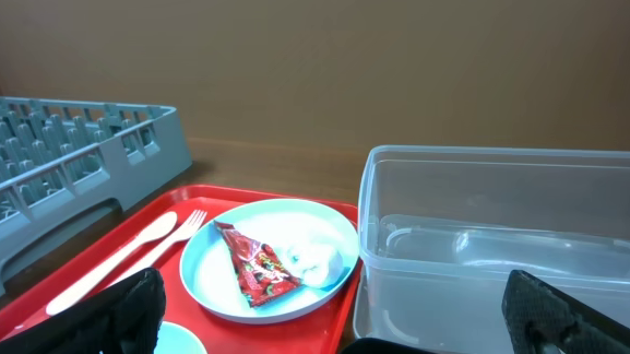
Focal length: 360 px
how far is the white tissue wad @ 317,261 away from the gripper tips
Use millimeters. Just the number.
275

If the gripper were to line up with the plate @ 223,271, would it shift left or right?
left

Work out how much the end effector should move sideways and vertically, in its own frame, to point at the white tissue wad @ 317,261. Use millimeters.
left 19, down 176

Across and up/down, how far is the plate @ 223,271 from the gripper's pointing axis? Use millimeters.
left 114, down 185

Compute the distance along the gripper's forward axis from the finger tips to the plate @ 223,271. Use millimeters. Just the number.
205

